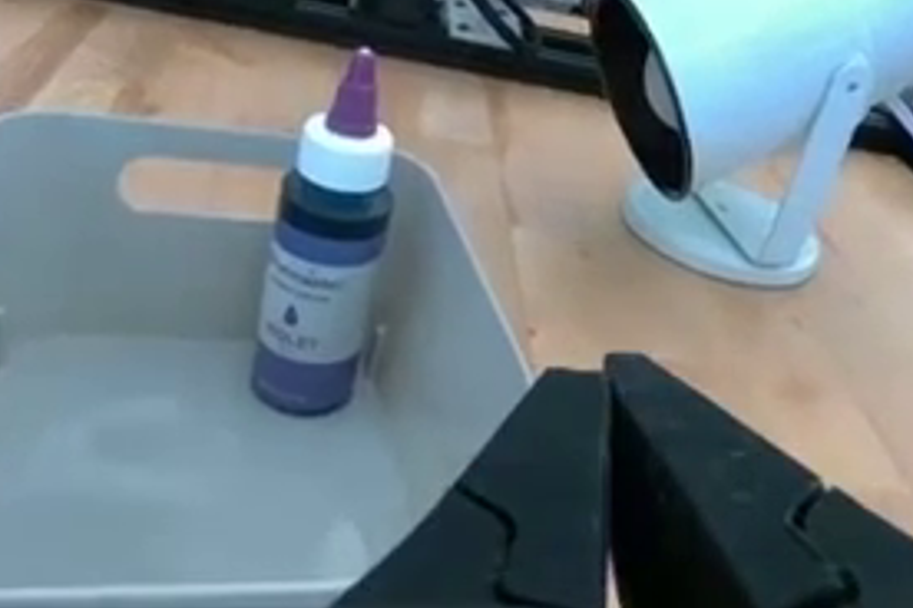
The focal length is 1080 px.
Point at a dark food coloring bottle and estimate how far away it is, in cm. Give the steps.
Pixel: (329, 232)
Opposite edges: (277, 223), (381, 241)
Span in the image = √((381 - 277)² + (241 - 223)²) = 106 px
Physical span ≈ 3.2 cm
Distance from the camera = focal length · physical span / span in the image = 1080 · 3.2 / 106 = 32.6 cm
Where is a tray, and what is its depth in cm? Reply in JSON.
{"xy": [107, 490], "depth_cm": 30.2}
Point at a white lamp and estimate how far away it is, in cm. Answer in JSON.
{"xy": [769, 34], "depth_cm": 45.8}
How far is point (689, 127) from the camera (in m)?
0.455
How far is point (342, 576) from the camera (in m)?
0.293
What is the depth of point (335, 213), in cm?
31.6
